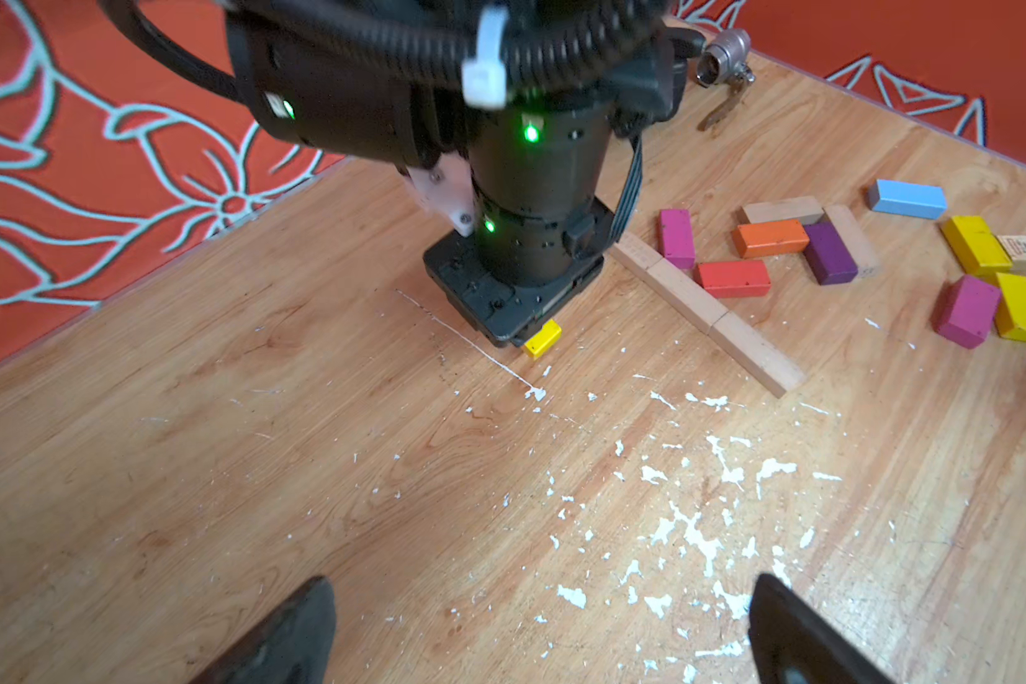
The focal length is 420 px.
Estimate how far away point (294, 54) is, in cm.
13.9
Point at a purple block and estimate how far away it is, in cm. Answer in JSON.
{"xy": [676, 236], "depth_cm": 40.4}
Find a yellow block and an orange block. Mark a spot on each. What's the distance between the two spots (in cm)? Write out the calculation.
Yellow block: at (977, 249), depth ≈ 38.4 cm
Orange block: at (763, 239), depth ≈ 40.0 cm
Offset across the image ≈ 19.1 cm
Depth offset = 40.0 - 38.4 = 1.6 cm
Straight-line distance = √(offset across the image² + depth offset²) = √(19.1² + 1.6²) = 19.2 cm
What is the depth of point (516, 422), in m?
0.335
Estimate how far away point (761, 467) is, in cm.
31.3
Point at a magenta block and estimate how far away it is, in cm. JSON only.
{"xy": [974, 298], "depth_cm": 35.8}
